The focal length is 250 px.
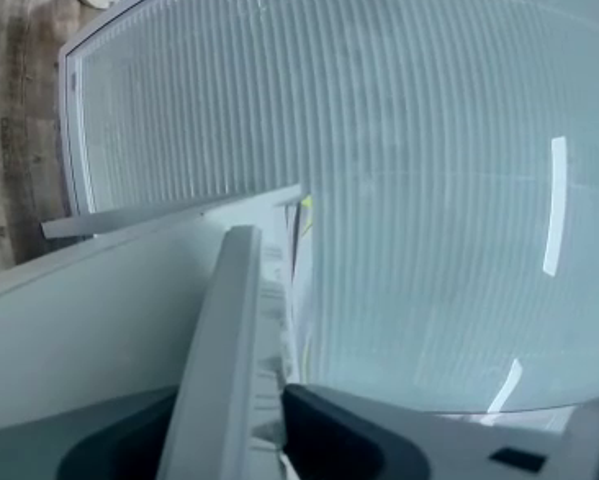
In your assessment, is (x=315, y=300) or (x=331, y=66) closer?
(x=331, y=66)

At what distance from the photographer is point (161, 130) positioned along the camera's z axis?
1.558 ft

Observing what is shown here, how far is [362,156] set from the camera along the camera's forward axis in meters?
0.428

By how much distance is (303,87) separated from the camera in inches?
16.35

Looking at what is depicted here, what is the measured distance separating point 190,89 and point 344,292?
52.3cm

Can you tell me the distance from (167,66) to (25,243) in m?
0.631

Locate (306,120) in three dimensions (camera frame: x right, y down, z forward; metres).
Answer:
(0.018, -0.213, 0.429)

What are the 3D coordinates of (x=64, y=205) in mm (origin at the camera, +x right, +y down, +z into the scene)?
(-723, -130, 561)

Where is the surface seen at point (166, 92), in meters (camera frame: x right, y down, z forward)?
(-0.276, -0.334, 0.454)

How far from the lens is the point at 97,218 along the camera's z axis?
18.00 inches

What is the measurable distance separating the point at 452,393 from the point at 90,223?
95.7 centimetres

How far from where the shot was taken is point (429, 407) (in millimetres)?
509

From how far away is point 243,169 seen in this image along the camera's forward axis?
1.533ft

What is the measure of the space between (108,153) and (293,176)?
494 millimetres

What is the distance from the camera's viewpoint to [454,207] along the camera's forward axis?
1.378ft

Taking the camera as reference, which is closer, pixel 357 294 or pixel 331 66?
pixel 331 66

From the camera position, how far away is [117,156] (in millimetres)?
509

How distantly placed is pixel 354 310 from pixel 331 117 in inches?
14.43

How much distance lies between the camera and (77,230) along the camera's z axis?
475 millimetres

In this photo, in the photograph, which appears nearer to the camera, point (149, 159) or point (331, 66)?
point (331, 66)

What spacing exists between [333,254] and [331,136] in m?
0.214
